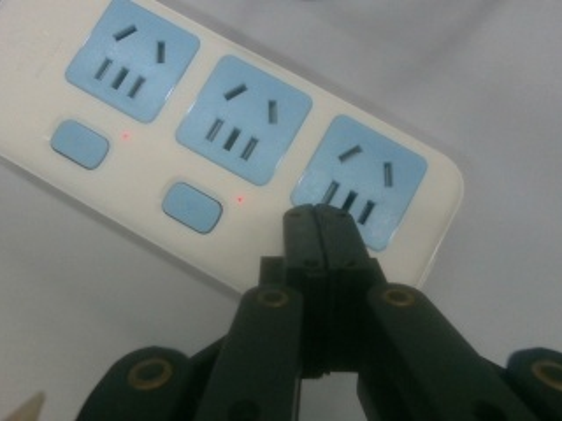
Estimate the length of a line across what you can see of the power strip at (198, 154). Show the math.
Real span ~ 7.0 cm
Edges: (153, 241), (252, 53)
Apparent span = sqrt((252 - 153)**2 + (241 - 53)**2) = 212 px
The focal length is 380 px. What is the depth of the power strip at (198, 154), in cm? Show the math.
Distance from the camera = focal length * real span / apparent span = 380 * 7.0 / 212 = 12.5 cm
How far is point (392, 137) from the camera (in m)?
0.125
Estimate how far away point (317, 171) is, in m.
0.122
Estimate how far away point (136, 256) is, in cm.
14.7
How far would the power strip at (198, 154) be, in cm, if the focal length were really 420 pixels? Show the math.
Distance from the camera = focal length * real span / apparent span = 420 * 7.0 / 212 = 13.9 cm
